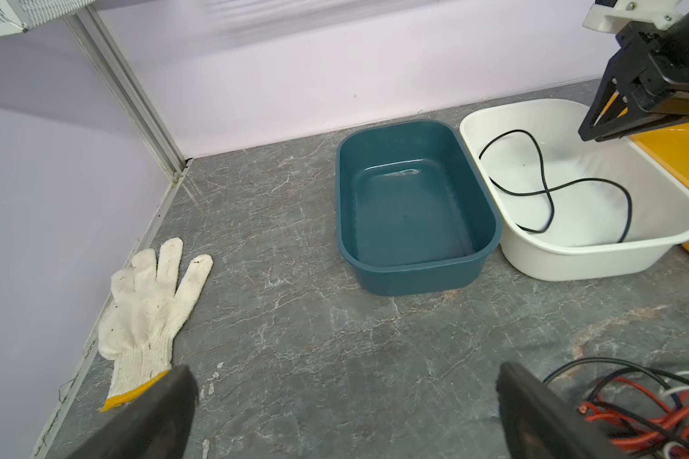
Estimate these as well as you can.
Check: the white knit glove lies to the left of the end effector? Answer: Yes.
How far are the gripper fingertips from the white bin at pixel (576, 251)? Answer: The white bin is 10.4 inches away.
How far ahead of the fingertips, along the gripper's axis, is the white knit glove? Answer: Around 8.9 inches forward.
